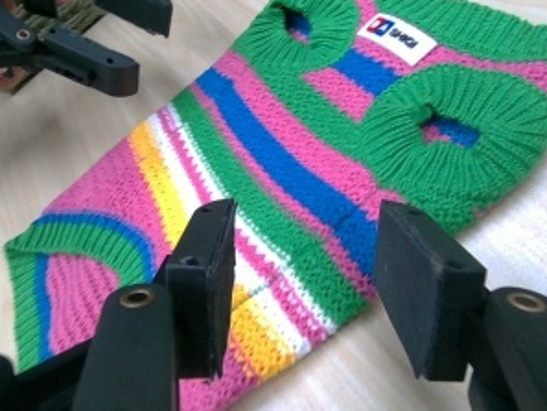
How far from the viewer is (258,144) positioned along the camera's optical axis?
0.610 ft

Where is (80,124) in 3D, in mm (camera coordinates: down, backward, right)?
(-56, -275, -135)

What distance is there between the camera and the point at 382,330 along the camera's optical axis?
0.14m

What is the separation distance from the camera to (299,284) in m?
0.14

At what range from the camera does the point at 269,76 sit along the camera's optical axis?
0.654 feet

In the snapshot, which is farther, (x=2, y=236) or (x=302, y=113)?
(x=2, y=236)

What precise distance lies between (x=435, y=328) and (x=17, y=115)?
0.36 metres

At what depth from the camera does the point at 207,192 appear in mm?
184

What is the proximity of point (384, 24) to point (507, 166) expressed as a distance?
0.09 m

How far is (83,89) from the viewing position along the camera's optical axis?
29.5 centimetres

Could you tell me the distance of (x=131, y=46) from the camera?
0.968ft

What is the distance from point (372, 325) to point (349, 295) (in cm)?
1.3

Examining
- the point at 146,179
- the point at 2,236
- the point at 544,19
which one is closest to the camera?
the point at 544,19

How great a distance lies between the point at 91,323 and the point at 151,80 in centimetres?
15.9

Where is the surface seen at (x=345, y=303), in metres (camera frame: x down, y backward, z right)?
(0.033, -0.136, 0.024)

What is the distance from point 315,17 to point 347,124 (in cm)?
7.4

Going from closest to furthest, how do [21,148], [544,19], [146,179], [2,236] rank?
[544,19]
[146,179]
[2,236]
[21,148]

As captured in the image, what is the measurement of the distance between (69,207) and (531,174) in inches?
8.63

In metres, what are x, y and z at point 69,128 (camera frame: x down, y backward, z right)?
(-0.055, -0.279, -0.145)

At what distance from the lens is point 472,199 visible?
13.3cm

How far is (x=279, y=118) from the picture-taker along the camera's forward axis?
0.616 ft

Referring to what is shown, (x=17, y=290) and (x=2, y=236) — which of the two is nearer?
(x=17, y=290)
